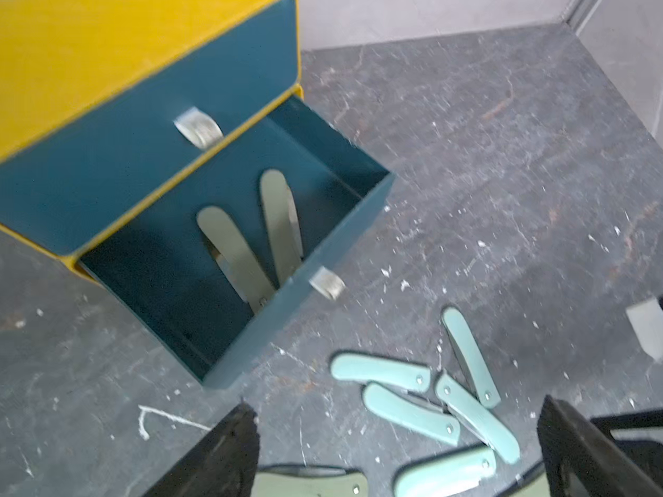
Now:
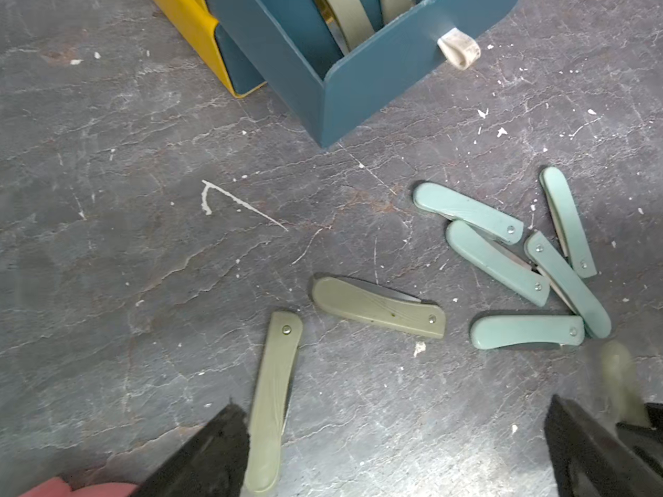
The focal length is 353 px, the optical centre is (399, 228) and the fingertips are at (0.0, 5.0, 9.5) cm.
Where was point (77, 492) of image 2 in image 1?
out of view
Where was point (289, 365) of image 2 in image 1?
out of view
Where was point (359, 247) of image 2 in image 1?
[285, 432]
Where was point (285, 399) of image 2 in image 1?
out of view
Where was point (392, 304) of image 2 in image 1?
[318, 484]
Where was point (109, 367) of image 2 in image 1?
out of view
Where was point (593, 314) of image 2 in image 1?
[502, 441]
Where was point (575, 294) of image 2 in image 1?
[483, 425]
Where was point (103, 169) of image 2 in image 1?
[48, 420]
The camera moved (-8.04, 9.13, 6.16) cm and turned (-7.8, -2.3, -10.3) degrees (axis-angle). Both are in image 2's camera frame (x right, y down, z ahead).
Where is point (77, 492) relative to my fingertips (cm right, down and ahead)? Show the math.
In image 1: out of view, so can't triangulate
Depth ~ 19.4 cm
Right of the camera ~ -17.7 cm
Down from the camera ~ 13.7 cm
From the fingertips = (right, down, depth) - fingertips = (-17.7, 13.7, 19.4) - (0.0, 5.0, 9.5) = (-17.7, 8.7, 9.9) cm
Between the fingers? no
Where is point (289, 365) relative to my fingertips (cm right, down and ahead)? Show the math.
In image 1: out of view, so can't triangulate
Depth ~ 23.3 cm
Right of the camera ~ -7.2 cm
Down from the camera ~ 8.5 cm
From the fingertips = (right, down, depth) - fingertips = (-7.2, 8.5, 23.3) - (0.0, 5.0, 9.5) = (-7.2, 3.5, 13.8) cm
Between the fingers? no
